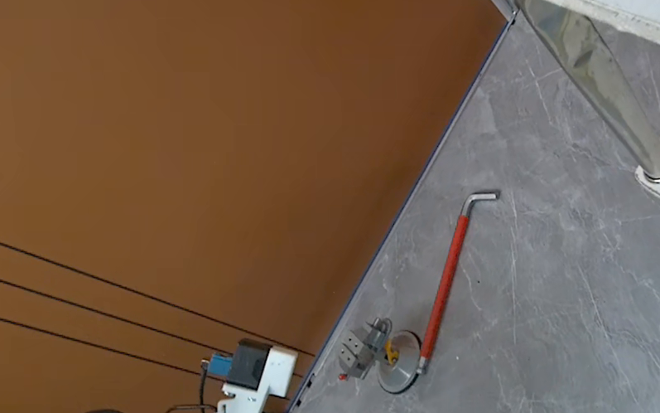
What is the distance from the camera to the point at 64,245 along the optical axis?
714 mm

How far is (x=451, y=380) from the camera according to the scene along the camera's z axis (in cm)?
64.7

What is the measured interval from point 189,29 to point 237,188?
0.189 meters

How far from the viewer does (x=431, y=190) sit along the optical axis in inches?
32.19

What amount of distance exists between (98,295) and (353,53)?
1.390ft

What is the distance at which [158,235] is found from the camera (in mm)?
752

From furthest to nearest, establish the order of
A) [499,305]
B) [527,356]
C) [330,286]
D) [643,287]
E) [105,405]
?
[330,286] → [105,405] → [499,305] → [527,356] → [643,287]

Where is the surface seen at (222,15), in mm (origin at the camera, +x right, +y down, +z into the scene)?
(-117, -210, 707)

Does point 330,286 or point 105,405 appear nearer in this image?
point 105,405

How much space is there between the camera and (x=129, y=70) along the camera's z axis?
686 mm

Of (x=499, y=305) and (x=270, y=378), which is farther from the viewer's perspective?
(x=499, y=305)

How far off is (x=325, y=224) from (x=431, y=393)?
0.286 meters

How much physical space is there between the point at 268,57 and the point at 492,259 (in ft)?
1.206

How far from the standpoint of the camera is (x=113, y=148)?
70.3 cm

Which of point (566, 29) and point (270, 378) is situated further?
point (270, 378)

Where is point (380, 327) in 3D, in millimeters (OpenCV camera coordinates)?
(66, 138, 685)

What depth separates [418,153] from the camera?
871mm

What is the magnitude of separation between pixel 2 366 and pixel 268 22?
47.6 centimetres

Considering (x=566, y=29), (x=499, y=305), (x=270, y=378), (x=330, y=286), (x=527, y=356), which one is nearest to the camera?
(x=566, y=29)

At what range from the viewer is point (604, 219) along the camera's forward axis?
572mm

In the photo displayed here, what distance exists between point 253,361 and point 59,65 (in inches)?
15.28

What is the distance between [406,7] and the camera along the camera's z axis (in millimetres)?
796

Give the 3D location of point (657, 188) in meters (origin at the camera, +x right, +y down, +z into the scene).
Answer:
(0.307, -0.016, 0.471)
